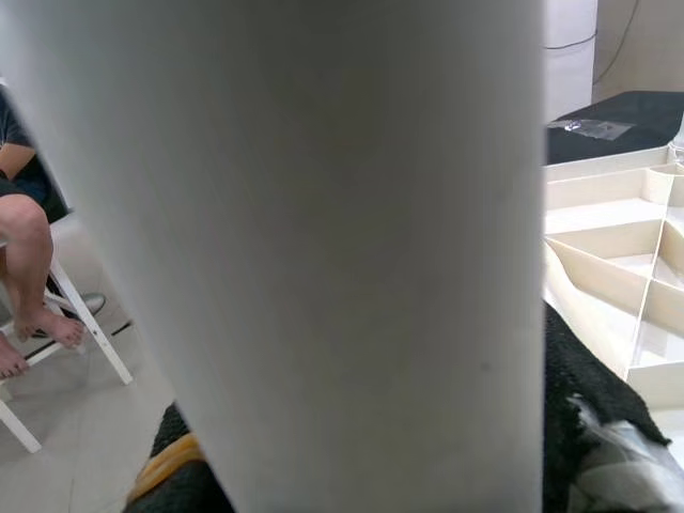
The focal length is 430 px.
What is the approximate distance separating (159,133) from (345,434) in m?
0.047

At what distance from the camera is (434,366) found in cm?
5.9

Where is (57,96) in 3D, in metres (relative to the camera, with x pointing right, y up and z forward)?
(-0.031, 0.016, 0.046)

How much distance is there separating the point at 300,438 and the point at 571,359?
0.045m

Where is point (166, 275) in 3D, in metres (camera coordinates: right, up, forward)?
(-0.022, -0.003, 0.054)

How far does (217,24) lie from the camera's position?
0.137ft

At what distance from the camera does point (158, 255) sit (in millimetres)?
53

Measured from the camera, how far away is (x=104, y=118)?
0.047 meters

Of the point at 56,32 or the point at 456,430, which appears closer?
the point at 56,32

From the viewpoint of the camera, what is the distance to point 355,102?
1.78 inches

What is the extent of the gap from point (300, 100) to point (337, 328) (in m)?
0.027

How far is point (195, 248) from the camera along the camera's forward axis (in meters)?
0.051

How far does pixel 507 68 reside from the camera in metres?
0.049

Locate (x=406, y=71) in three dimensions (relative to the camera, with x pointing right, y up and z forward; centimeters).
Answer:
(0.7, 1.9, 4.5)

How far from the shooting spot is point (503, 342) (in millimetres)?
62

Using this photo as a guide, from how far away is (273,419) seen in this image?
0.199 ft

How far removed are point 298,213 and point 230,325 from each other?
0.058 ft

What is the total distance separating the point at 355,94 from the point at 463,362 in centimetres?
3.9

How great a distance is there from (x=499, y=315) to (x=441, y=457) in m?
0.025
